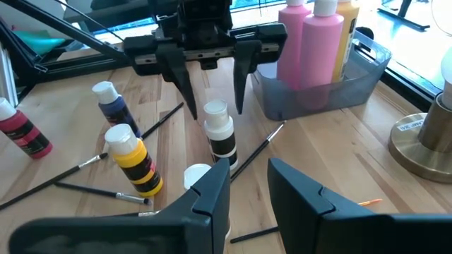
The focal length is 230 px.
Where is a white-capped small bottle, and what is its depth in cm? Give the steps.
Location: (219, 123)
Endpoints: (207, 136), (234, 133)
Apparent size = √((234 - 207)² + (136 - 133)²) = 27 px
Real size ≈ 3.0 cm
Distance = focal length · real size / apparent size = 230 · 3.0 / 27 = 25.6 cm
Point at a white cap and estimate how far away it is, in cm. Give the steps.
Location: (104, 90)
Endpoints: (100, 83), (111, 102)
Apparent size = √((111 - 100)² + (102 - 83)²) = 22 px
Real size ≈ 3.0 cm
Distance = focal length · real size / apparent size = 230 · 3.0 / 22 = 31.4 cm
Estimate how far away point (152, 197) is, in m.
0.287
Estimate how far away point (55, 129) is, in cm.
41.3
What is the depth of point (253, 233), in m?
0.240
